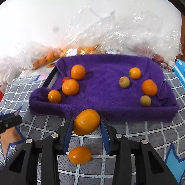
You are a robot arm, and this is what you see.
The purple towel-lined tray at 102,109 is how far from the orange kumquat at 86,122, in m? ~0.052m.
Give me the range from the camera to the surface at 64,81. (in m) ~0.203m.
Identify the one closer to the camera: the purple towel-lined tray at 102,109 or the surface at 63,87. The purple towel-lined tray at 102,109.
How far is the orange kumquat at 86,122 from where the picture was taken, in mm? ~97mm.
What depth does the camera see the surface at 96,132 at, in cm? ~15.0cm.
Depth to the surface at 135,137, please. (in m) ~0.133m.
